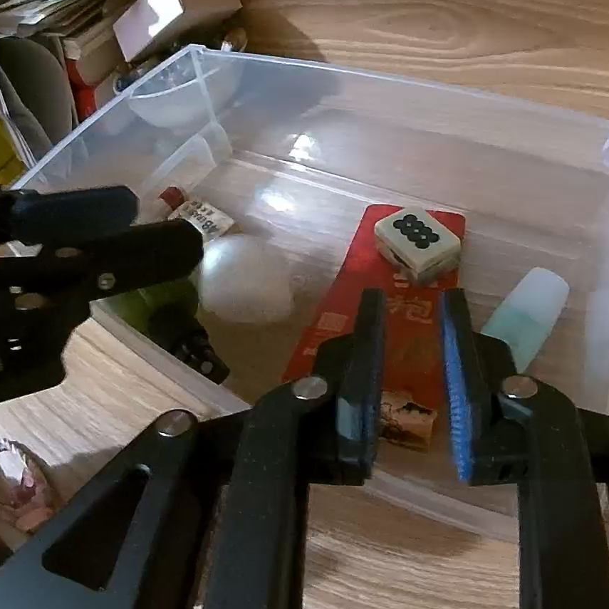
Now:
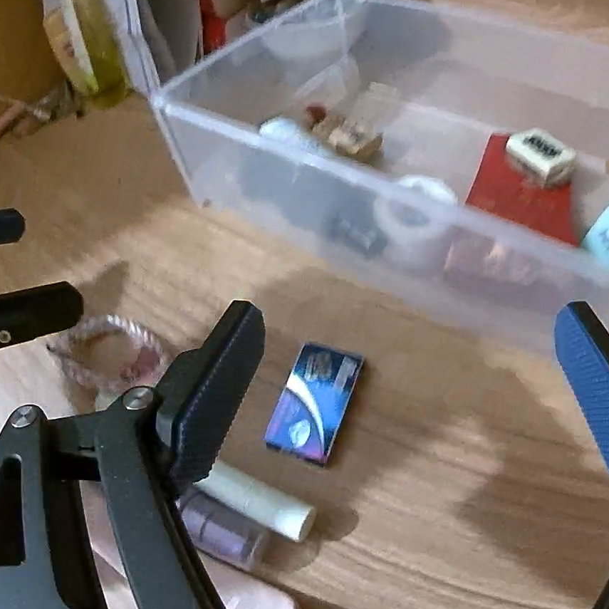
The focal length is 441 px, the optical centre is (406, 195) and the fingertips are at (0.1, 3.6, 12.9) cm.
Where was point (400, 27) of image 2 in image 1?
[267, 84]
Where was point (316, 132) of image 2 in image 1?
[173, 219]
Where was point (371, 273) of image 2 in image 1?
[223, 400]
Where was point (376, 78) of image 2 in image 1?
[246, 144]
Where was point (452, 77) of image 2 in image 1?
[329, 139]
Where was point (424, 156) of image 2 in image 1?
[291, 240]
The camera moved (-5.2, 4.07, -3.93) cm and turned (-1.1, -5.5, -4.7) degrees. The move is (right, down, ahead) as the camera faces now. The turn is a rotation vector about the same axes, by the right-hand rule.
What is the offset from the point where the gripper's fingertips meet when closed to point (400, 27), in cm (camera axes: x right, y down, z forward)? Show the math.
In image 1: (267, 84)
Lens distortion: too large to triangulate
Estimated depth ≈ 28.3 cm
Right of the camera ≈ -0.4 cm
Down from the camera ≈ -11.4 cm
Offset = (right, down, depth) - fingertips = (-0.4, -11.4, 28.3) - (0.1, 3.6, 12.9) = (-0.5, -15.0, 15.4) cm
Would the fingertips close on that exact spot? no
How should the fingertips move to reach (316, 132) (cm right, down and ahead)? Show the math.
In image 1: (173, 219)
Lens distortion: too large to triangulate
Estimated depth ≈ 26.9 cm
Right of the camera ≈ -5.6 cm
Down from the camera ≈ -4.0 cm
Offset = (right, down, depth) - fingertips = (-5.6, -4.0, 26.9) - (0.1, 3.6, 12.9) = (-5.7, -7.6, 14.0) cm
Would the fingertips close on that exact spot? no
